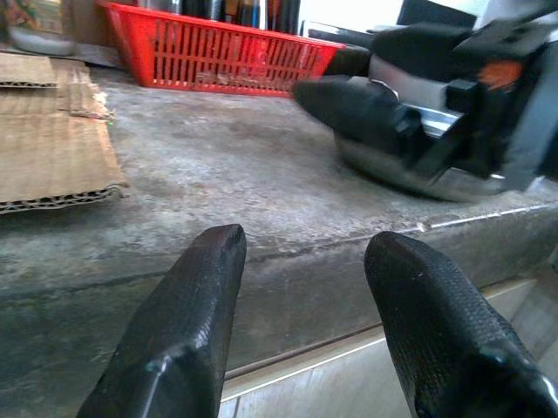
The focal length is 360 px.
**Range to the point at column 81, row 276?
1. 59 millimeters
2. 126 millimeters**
2. 126 millimeters

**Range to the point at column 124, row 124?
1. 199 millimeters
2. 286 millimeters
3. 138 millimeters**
2. 286 millimeters

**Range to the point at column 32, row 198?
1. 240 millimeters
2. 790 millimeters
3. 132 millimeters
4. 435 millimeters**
3. 132 millimeters

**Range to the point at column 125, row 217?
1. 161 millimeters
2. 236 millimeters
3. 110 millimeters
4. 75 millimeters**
1. 161 millimeters

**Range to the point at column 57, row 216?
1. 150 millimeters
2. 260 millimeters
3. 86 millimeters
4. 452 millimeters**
1. 150 millimeters

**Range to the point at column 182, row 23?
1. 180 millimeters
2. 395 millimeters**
2. 395 millimeters

